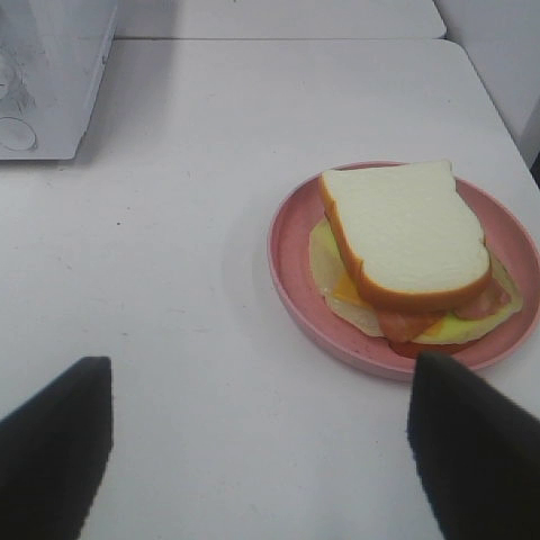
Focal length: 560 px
To line up with the sandwich @ (407, 236), the gripper must shift right.
Along the tool axis, the sandwich @ (407, 236) sits beyond the tool tip by 280 mm.
